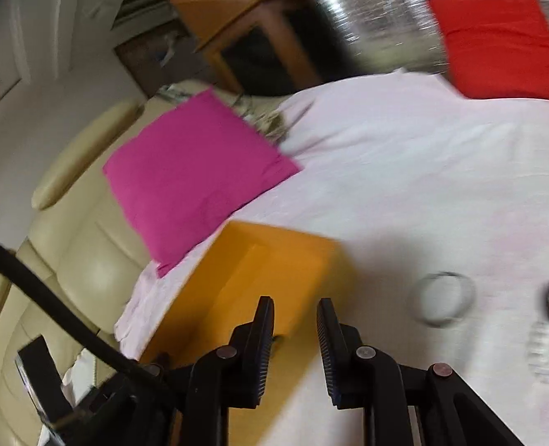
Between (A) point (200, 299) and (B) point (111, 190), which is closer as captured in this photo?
(A) point (200, 299)

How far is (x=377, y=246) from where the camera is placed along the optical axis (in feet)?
0.921

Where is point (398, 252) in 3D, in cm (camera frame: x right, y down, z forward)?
(13.9, 3.2, 25.9)

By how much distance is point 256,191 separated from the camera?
53.0 centimetres

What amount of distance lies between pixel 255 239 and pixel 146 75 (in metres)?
4.583

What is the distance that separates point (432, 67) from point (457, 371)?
955 millimetres

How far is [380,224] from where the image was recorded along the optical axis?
30.2 cm

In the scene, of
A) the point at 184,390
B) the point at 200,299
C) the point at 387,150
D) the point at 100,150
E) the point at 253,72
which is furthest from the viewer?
the point at 253,72

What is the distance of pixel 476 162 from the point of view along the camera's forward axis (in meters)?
0.273

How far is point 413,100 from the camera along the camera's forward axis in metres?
0.435

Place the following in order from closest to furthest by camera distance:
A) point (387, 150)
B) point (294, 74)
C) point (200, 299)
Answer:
point (200, 299)
point (387, 150)
point (294, 74)

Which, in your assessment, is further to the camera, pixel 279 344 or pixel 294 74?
pixel 294 74

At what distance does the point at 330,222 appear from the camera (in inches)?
13.95

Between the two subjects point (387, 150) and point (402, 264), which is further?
point (387, 150)

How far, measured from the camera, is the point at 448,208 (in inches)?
9.99

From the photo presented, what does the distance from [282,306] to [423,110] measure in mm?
464

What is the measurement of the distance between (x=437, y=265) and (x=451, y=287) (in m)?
0.032

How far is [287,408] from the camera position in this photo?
0.198m

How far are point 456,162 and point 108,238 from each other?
76.8cm

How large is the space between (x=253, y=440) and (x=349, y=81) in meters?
0.749

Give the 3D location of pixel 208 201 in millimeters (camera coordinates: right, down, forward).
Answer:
(-134, -44, 507)

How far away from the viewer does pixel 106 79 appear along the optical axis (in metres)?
2.998

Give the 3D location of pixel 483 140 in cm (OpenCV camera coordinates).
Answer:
(33.4, -14.1, 29.2)
